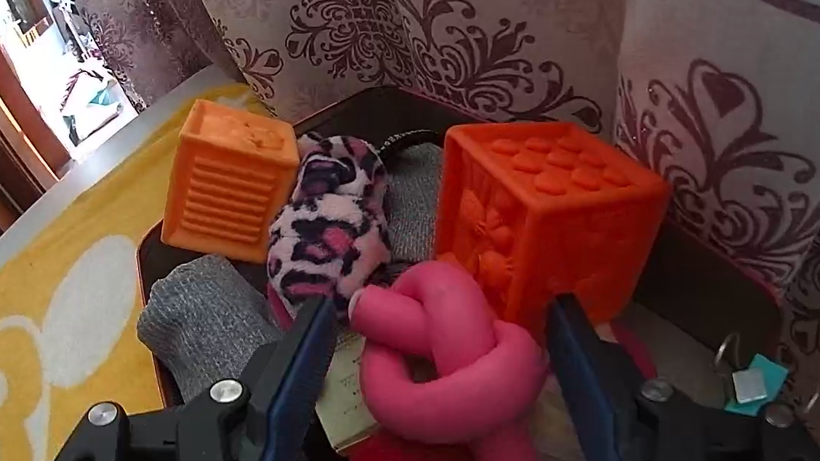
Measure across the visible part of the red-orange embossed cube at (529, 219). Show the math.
Real span ≈ 7.1 cm
Endpoints: (442, 183), (642, 267)
Span in pixels = √((642 - 442)² + (267 - 183)²) = 217 px
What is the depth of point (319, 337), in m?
0.100
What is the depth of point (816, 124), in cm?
7.2
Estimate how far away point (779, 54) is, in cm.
6.6
